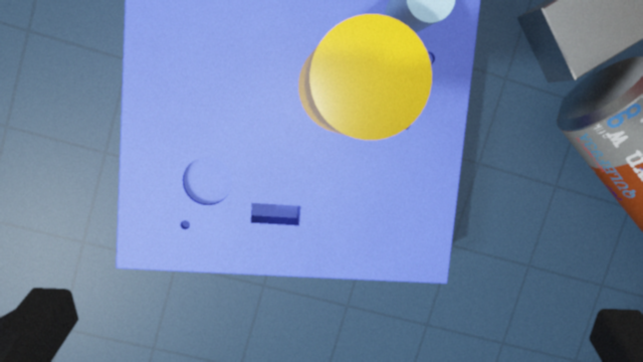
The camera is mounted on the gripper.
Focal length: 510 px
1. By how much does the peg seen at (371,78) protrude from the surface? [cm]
6
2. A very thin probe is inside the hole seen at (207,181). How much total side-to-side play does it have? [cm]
2
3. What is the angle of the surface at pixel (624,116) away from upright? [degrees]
62
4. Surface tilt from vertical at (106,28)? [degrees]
90
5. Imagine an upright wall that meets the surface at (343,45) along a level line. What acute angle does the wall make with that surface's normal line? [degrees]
0
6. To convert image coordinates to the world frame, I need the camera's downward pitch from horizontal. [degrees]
80
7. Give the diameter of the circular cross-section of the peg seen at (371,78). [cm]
4
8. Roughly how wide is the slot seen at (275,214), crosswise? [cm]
1
